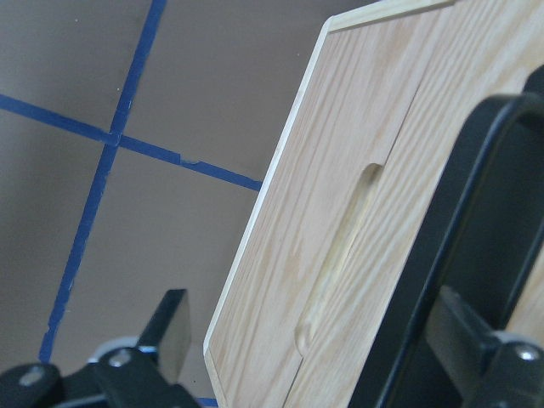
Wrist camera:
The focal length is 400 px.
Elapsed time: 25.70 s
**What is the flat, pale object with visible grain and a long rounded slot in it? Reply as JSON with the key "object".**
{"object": "wooden panel"}

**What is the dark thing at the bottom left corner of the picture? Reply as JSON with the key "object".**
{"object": "gripper finger"}

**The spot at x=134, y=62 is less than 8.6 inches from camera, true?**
no

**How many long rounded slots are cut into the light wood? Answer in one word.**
One

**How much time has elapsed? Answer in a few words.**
25.70 s

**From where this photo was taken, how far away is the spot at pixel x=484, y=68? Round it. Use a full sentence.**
The distance from the camera to the spot at pixel x=484, y=68 is 7 inches.

